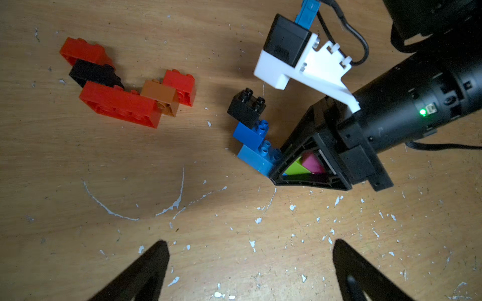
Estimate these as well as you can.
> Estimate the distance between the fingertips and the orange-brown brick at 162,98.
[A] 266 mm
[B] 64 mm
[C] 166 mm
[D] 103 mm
[C]
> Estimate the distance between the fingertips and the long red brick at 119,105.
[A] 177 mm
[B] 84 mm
[A]
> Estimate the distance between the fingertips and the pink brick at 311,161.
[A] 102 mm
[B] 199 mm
[A]
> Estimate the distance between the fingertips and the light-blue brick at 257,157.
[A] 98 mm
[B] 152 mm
[A]
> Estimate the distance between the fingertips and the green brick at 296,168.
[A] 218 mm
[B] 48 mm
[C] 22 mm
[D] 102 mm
[D]
